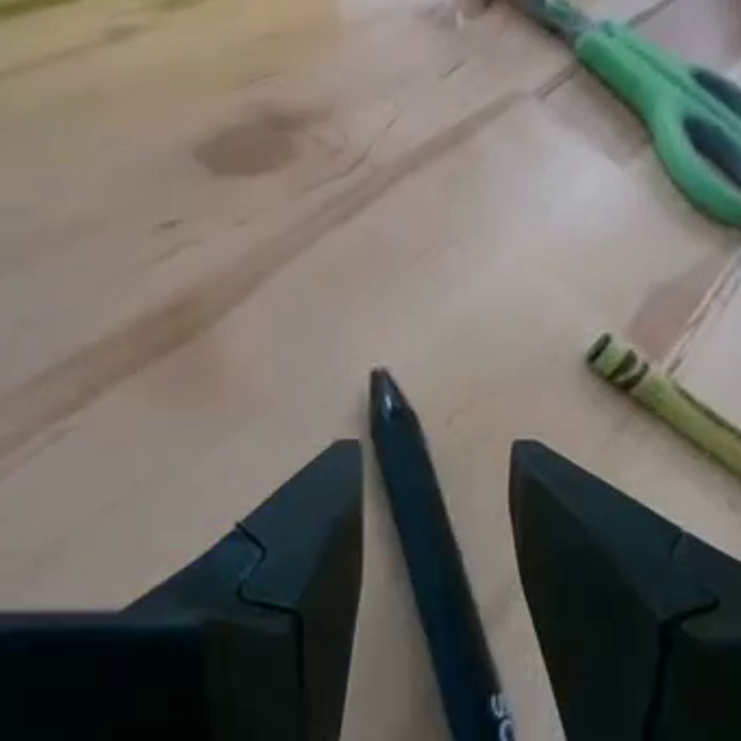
Q1. What left-right shift would put the TCP in line with the green crayon at pixel (739, 453)? Roughly is fine. Say it as you would aloud. Answer "skip" if you can't see it.
A1. right three inches

